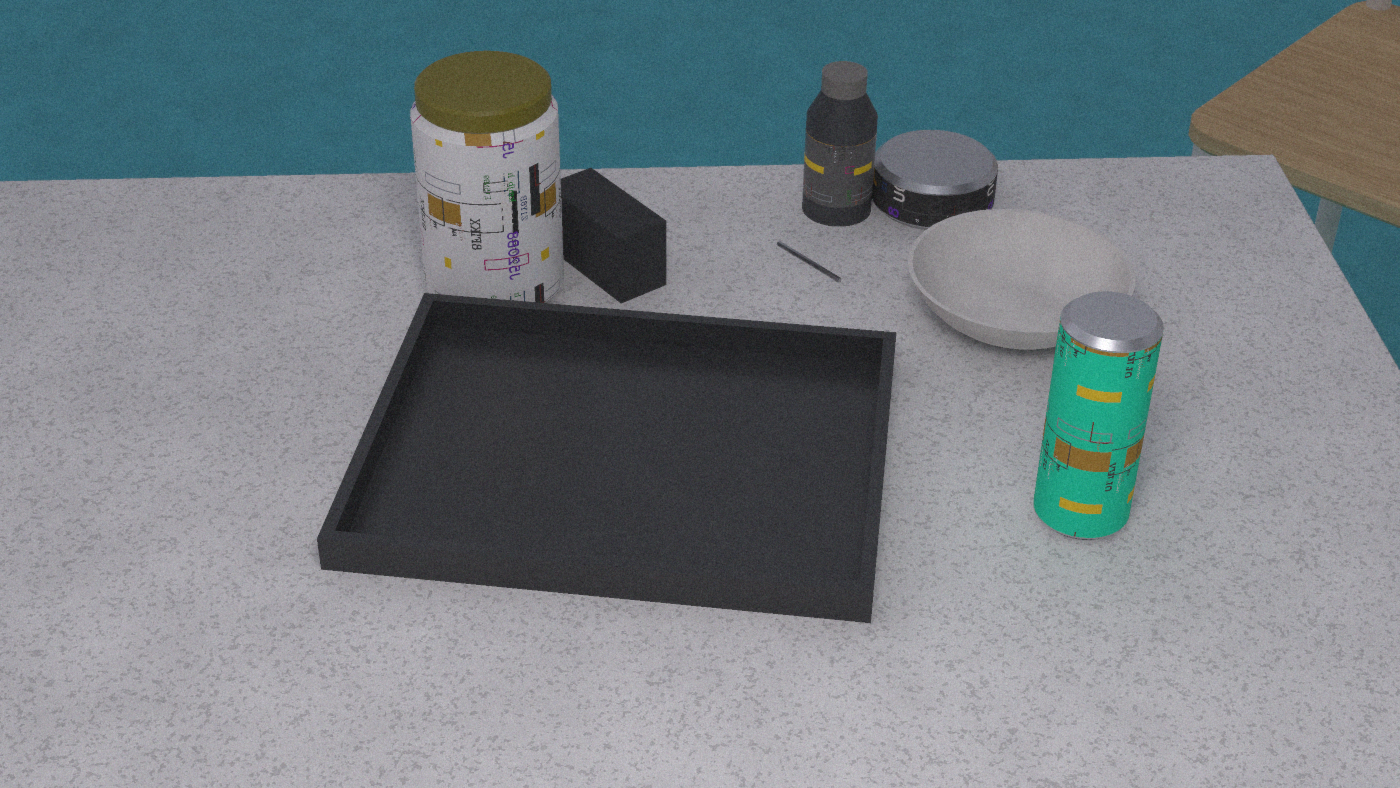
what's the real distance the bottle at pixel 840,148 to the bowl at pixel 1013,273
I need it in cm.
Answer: ~14.1 centimeters.
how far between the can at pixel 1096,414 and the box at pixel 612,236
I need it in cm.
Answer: ~35.4 centimeters.
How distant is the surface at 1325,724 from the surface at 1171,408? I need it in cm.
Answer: ~26.0 centimeters.
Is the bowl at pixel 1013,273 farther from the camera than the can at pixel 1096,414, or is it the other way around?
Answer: The bowl.
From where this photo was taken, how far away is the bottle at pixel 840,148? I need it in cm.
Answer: ~130.6 centimeters.
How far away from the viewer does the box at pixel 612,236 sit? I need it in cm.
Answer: ~124.1 centimeters.
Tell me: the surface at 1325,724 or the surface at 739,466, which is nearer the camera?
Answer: The surface at 1325,724.
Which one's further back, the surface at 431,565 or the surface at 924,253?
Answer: The surface at 924,253.
